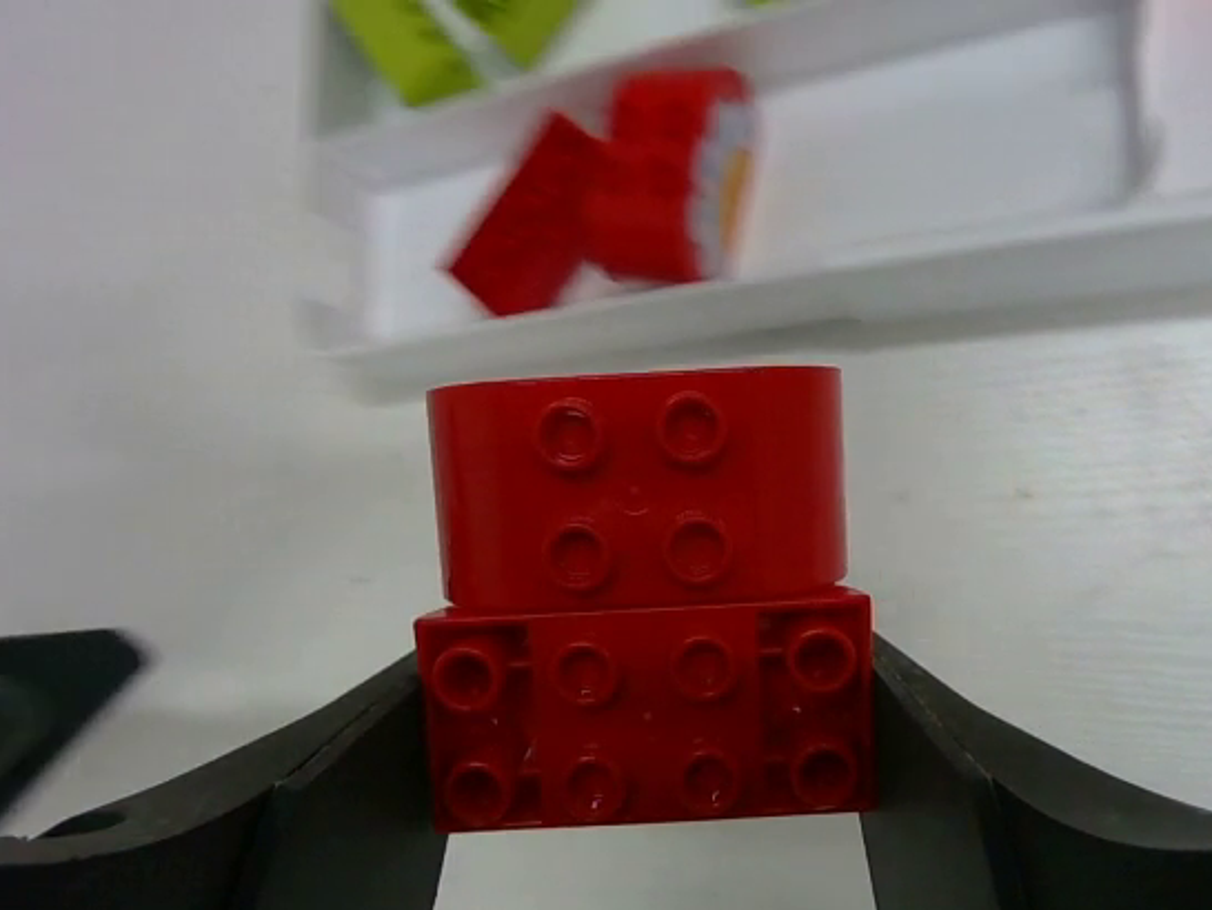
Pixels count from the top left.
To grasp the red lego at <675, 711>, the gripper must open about 30mm.
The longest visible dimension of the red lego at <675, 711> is 61mm.
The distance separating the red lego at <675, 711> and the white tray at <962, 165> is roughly 199mm.
